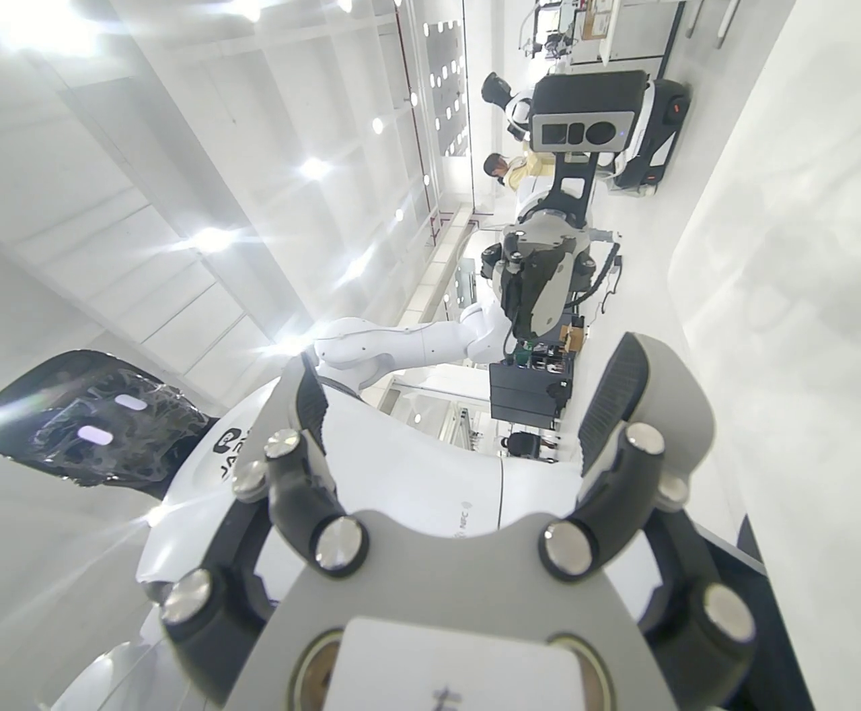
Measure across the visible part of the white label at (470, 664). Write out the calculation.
Physical size ≈ 3.6 cm
Edges: (336, 664), (578, 664)
Apparent size = 578 - 336 = 242 px
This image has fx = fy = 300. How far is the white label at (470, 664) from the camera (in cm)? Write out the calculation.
Distance from the camera = focal length * physical size / apparent size = 300 * 3.6 / 242 = 4.5 cm
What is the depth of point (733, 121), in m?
1.562
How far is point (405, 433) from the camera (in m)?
0.428
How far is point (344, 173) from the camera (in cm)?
490.9
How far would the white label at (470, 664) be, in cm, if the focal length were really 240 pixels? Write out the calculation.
Distance from the camera = focal length * physical size / apparent size = 240 * 3.6 / 242 = 3.6 cm
